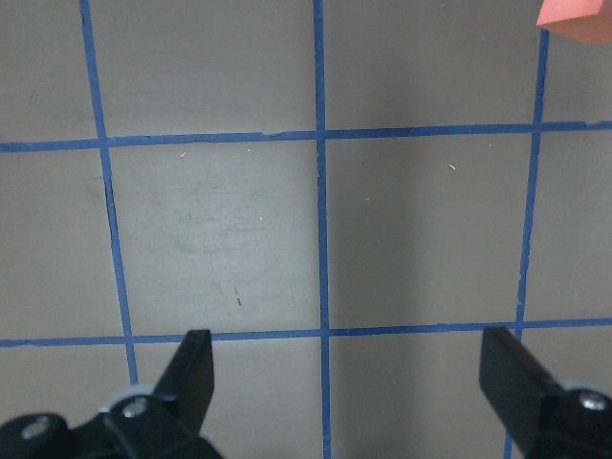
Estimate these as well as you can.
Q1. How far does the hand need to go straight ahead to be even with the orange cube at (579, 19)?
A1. 18.9 centimeters

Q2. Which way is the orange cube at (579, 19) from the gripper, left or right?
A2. Right

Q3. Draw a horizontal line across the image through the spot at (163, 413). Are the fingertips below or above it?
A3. Above

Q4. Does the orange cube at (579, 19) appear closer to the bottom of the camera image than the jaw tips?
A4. No

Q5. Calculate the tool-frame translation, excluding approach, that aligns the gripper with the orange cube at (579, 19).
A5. 16.9 centimeters right, 14.9 centimeters up

